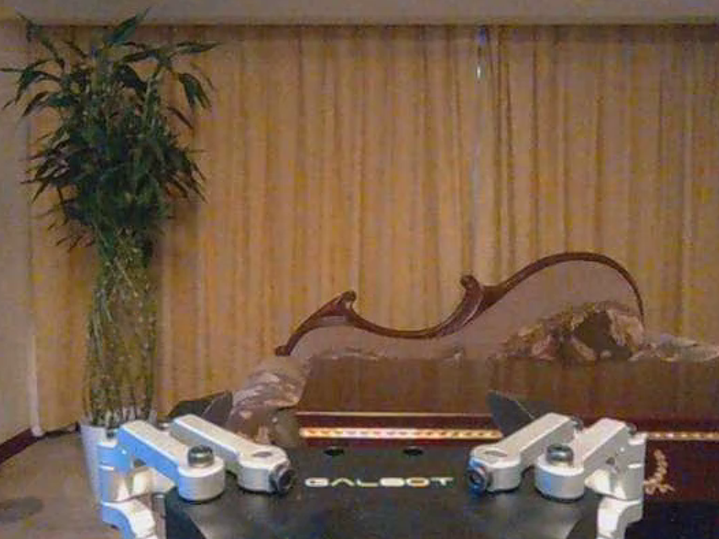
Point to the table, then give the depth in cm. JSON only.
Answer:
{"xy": [442, 390], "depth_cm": 107.1}

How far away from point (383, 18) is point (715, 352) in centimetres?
214.6

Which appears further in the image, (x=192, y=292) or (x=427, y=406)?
(x=192, y=292)

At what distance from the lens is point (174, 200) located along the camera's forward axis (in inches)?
114.93

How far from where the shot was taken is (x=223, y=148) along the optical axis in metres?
2.982

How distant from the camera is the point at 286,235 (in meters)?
3.009

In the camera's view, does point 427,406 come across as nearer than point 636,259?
Yes

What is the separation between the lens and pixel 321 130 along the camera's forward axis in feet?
9.836

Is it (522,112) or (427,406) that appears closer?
(427,406)

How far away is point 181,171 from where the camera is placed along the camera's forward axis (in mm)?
2595

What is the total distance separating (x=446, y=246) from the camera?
3.034m

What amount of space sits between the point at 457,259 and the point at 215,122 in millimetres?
1553

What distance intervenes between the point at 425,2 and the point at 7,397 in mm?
2936

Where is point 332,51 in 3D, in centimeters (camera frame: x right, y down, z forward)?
(-15.0, -121.4, 299.2)

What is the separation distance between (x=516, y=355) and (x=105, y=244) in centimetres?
179.6

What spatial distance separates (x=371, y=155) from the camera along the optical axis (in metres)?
3.011

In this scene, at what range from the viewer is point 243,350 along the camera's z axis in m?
3.024

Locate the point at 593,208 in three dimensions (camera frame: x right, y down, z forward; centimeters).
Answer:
(131.6, -34.3, 308.1)
